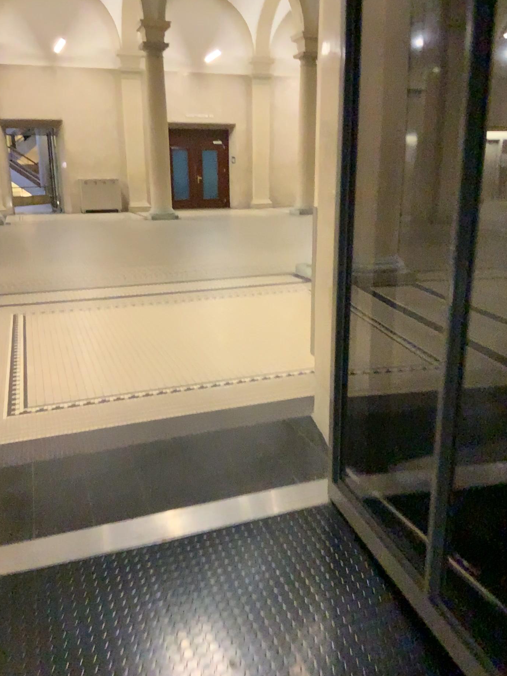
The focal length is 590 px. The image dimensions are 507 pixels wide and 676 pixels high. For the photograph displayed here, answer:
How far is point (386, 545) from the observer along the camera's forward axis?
1.83m

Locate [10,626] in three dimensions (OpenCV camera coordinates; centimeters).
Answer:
(-68, 80, 164)

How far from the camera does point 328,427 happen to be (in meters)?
2.54

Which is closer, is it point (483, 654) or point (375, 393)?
point (483, 654)

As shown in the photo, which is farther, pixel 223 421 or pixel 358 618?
pixel 223 421

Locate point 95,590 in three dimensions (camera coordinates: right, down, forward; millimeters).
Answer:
(-474, 758, 1774)

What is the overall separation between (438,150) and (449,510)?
0.97 metres

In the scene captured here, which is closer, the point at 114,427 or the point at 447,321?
the point at 447,321

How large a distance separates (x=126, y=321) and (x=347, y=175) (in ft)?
11.1

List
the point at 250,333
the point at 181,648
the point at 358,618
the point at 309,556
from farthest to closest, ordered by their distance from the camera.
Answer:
the point at 250,333 > the point at 309,556 > the point at 358,618 > the point at 181,648

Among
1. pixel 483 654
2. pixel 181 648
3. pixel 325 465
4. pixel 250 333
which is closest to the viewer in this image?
pixel 483 654

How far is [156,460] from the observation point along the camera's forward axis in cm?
257

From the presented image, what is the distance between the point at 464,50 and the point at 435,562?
4.32 feet

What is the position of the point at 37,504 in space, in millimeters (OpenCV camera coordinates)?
(-811, 626, 2215)

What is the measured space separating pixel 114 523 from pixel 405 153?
5.18 feet

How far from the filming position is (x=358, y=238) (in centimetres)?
194

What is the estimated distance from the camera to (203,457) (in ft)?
8.53

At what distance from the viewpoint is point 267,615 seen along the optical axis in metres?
1.70

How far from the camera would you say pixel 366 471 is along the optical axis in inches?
84.1

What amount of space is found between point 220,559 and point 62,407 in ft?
5.18

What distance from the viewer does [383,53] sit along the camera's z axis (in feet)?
5.81

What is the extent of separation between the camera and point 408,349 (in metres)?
1.87

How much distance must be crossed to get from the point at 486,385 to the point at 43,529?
1.54 meters
